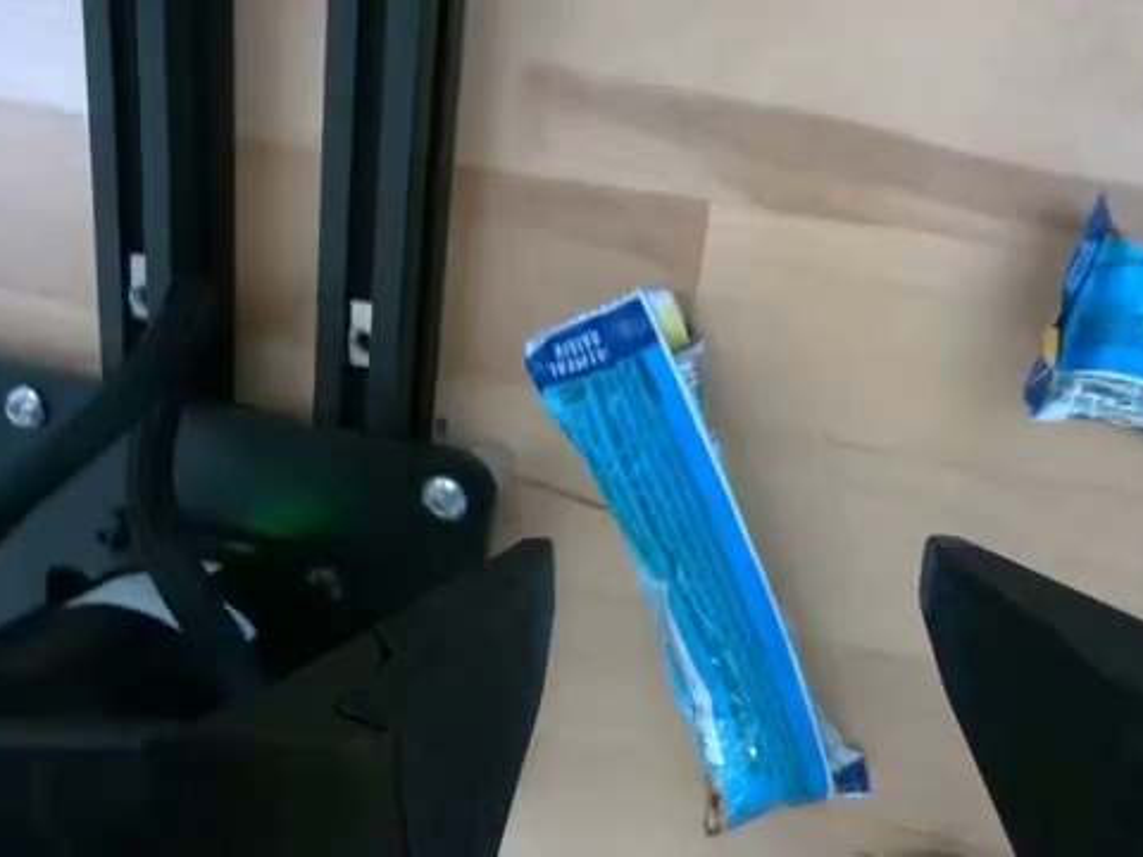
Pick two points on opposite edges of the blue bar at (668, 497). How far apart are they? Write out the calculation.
Actual span ≈ 11.5 cm
Endpoints: (595, 312), (791, 806)
Span in pixels = √((791 − 595)² + (806 − 312)²) = 531 px
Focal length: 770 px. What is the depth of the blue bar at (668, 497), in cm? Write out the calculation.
Distance = focal length × actual span ÷ span in pixels = 770 × 11.5 ÷ 531 = 16.7 cm
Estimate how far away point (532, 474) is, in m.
0.177
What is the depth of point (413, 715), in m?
0.063
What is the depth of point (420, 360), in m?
0.173
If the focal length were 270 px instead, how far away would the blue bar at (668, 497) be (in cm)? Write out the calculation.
Distance = focal length × actual span ÷ span in pixels = 270 × 11.5 ÷ 531 = 5.8 cm
